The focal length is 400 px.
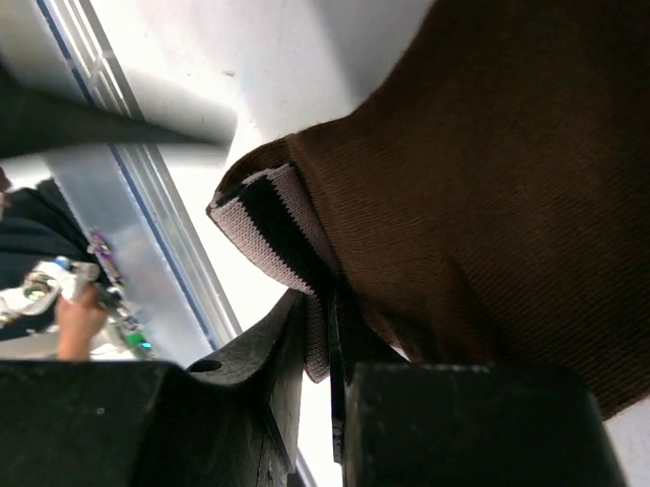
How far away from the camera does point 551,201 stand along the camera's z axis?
74mm

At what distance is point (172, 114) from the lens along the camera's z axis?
20.5cm

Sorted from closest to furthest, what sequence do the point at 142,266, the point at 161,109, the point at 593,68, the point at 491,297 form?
the point at 593,68, the point at 491,297, the point at 161,109, the point at 142,266

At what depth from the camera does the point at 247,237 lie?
127mm

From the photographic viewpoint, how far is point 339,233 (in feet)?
0.39

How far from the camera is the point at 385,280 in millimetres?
110

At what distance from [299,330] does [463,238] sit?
62 millimetres

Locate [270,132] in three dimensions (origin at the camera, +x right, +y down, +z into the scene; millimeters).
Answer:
(-23, -40, 148)

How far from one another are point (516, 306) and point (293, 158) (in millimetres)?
76

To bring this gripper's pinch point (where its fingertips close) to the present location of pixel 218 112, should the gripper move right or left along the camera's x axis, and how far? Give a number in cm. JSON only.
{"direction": "left", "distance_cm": 4.3}

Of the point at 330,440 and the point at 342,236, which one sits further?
the point at 330,440

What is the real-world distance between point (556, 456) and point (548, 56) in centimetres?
6.5

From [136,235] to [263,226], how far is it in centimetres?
31.3

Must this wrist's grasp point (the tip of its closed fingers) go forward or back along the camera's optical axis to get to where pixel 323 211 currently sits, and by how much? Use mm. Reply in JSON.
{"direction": "back", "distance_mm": 26}

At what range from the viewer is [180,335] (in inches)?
18.19

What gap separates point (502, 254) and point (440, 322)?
2.5 centimetres

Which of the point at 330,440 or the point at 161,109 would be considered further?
the point at 330,440

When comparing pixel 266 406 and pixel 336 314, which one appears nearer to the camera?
pixel 266 406

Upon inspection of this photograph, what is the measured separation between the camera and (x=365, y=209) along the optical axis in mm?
106

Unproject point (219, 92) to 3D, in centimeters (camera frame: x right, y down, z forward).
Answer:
(-4.6, -6.0, 16.1)

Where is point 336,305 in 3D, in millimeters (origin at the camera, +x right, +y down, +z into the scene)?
(1, 18, 114)

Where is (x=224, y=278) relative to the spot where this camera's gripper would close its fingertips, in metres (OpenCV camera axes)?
(-0.066, 0.006, 0.113)

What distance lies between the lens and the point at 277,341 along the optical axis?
9.4 cm

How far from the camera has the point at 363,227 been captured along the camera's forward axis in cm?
10.9

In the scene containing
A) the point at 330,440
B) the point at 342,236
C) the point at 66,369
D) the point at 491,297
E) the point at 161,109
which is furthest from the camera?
the point at 330,440

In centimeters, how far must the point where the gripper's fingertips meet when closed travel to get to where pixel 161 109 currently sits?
13.9

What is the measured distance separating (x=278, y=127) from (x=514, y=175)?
89mm
